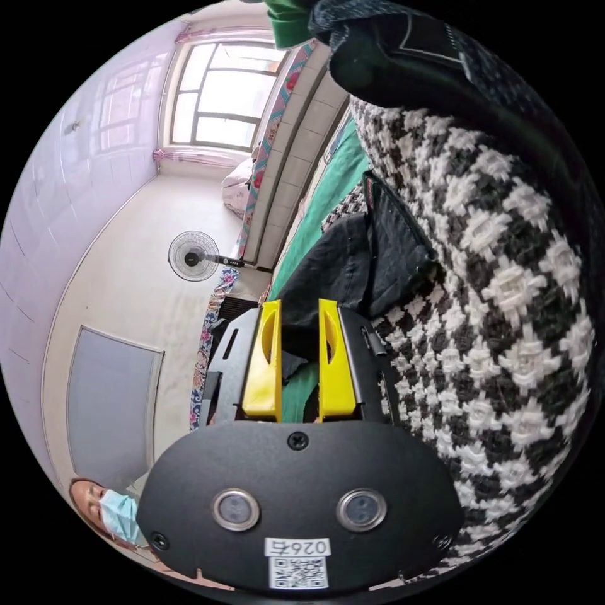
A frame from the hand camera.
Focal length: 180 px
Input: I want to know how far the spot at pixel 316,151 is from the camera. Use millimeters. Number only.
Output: 1114
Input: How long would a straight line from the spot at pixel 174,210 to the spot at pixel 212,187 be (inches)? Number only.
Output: 38.3
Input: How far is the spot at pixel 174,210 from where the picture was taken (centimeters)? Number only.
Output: 227.1
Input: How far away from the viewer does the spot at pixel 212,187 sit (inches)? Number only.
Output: 110.1
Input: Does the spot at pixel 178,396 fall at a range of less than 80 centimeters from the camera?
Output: no
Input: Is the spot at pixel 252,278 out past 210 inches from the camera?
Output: no
